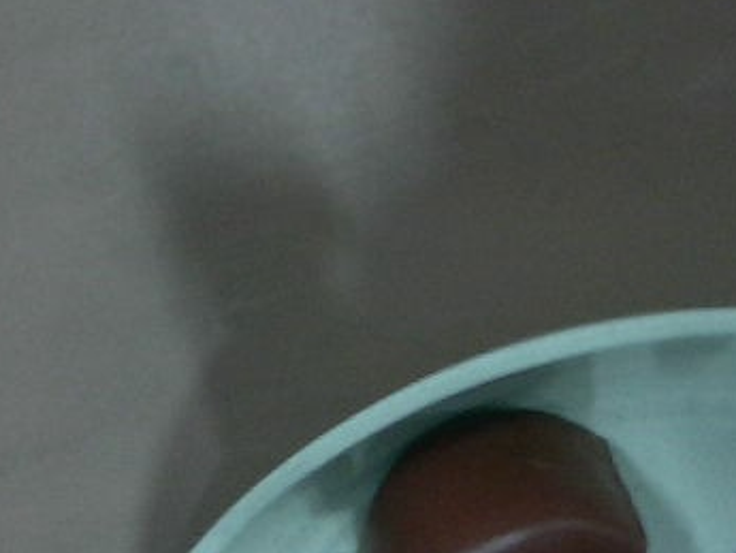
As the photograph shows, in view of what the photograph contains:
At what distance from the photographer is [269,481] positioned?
0.477ft

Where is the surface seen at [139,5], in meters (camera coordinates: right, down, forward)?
(-0.032, -0.039, 0.143)

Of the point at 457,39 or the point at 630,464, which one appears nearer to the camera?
the point at 457,39

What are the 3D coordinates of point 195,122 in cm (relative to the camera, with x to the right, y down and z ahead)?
(-2.6, -2.3, 15.0)

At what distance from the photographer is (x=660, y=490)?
16.5 centimetres

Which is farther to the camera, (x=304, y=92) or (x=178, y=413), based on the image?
(x=178, y=413)

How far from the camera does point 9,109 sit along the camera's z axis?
0.494 ft

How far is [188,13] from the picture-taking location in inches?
5.65

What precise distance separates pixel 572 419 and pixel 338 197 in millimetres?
52

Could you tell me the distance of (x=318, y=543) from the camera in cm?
16.5

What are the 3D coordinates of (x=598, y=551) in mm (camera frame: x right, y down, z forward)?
(30, 37, 130)

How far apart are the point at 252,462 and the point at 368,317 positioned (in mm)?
34

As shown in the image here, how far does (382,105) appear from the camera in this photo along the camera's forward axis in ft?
0.482

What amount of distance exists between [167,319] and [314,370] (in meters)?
0.025

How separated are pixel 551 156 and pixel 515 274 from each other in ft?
0.065

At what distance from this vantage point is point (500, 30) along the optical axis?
0.464ft

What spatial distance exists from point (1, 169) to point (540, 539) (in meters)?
0.096

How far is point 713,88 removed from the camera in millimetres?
143

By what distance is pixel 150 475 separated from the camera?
0.570 feet

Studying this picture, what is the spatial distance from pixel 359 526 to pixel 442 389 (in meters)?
0.031
